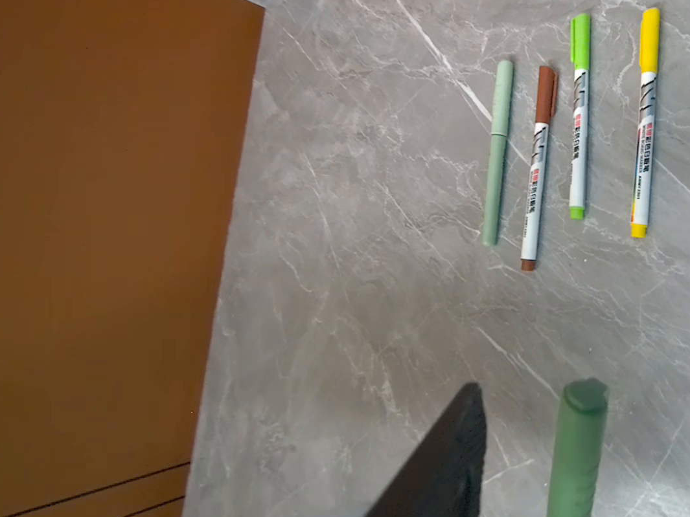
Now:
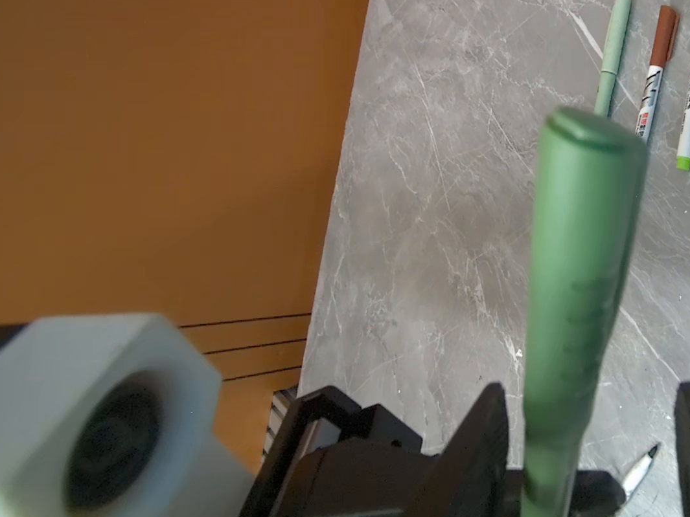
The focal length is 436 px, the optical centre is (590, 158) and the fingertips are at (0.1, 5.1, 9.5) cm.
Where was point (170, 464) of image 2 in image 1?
out of view
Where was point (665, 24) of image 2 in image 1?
[545, 82]
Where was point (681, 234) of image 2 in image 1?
[584, 284]
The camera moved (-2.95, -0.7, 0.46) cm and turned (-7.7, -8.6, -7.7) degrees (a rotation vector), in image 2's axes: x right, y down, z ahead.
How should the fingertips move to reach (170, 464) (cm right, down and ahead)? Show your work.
Same point in image 1: out of view, so can't triangulate
Depth by eye ≈ 9.7 cm
Right of the camera ≈ -9.3 cm
Down from the camera ≈ 6.4 cm
Offset = (right, down, depth) − fingertips = (-9.3, 6.4, 9.7) − (0.1, 5.1, 9.5) = (-9.4, 1.3, 0.2) cm
If I closed now, would that point be between the fingertips? no
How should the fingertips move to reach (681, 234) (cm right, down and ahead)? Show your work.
Same point in image 1: (584, 284)
Lens distortion: small
Without the rotation = (584, 284) rotated by (7.7, 8.6, 7.7) degrees = (636, 226)
Shift in x = 636 − 681 = -45 px
Pixels from centre = 636 − 590 = 46 px
Depth = (focal length × move right − pixels from centre × move ahead) / shift = (436 × (-2.95) − 46 × 0.46) / (-45) = (-1286.2 − 21.16) / (-45) = -1307.36 / (-45) = 29.1 cm
Right of the camera ≈ 6.1 cm
Down from the camera ≈ 4.7 cm
Offset = (right, down, depth) − fingertips = (6.1, 4.7, 29.1) − (0.1, 5.1, 9.5) = (6.0, -0.4, 19.6) cm
If I closed now, would that point be between the fingertips? no
